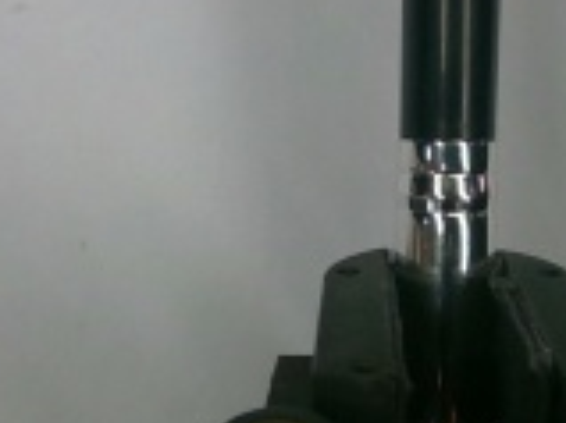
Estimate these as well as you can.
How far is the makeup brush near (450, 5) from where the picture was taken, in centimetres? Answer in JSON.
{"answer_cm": 7.8}
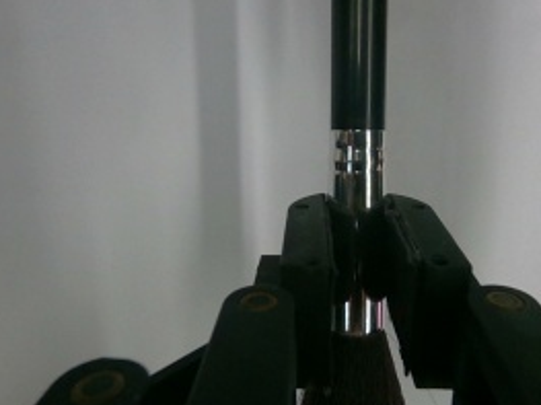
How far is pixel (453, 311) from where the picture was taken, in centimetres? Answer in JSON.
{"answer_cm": 7.3}
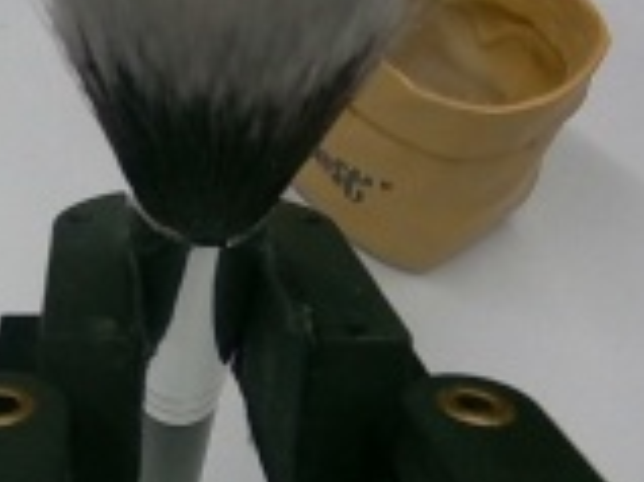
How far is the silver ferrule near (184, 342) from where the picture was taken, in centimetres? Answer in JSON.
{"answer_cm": 9.5}
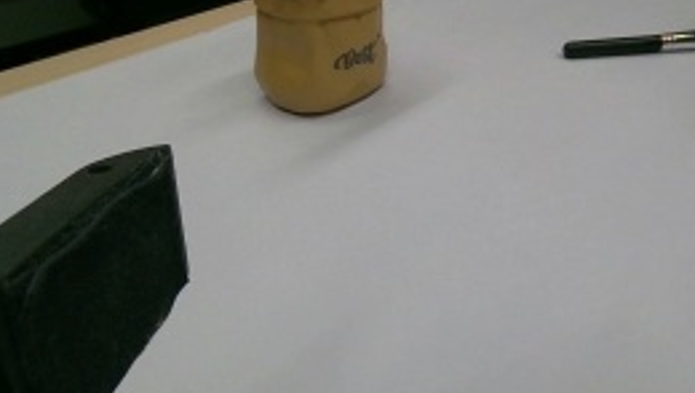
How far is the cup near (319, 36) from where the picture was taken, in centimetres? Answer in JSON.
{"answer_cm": 32.7}
